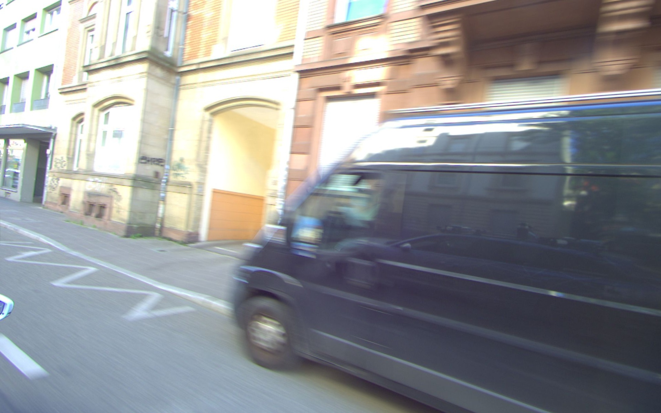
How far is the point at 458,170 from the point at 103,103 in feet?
41.7

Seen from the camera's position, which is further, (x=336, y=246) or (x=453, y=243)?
(x=336, y=246)

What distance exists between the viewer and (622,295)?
1.84 m

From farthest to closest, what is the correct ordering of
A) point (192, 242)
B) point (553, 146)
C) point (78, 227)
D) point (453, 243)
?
point (78, 227)
point (192, 242)
point (453, 243)
point (553, 146)

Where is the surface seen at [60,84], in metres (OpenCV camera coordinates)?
(-12.19, -5.64, 15.23)

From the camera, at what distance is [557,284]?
1988 mm

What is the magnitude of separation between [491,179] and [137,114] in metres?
10.6

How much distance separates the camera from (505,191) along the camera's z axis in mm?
2167

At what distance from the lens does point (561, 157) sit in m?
2.02

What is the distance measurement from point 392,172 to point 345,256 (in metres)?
0.76

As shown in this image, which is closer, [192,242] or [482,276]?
[482,276]

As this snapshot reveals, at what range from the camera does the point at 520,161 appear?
7.03ft

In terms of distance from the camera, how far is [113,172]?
36.2ft

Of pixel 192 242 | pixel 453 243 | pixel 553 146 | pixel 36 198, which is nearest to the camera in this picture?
pixel 553 146

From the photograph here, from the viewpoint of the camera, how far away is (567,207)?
2.00m

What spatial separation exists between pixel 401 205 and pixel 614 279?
1.30 m

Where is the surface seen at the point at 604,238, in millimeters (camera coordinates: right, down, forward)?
(1519, 124, 1898)

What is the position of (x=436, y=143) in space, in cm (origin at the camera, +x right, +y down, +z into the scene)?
(75, -50, 244)

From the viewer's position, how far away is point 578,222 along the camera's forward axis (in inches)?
77.5

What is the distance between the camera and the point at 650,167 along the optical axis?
182 cm

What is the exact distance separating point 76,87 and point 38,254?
1030 centimetres

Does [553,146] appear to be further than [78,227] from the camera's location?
No

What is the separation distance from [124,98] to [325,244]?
1068 cm
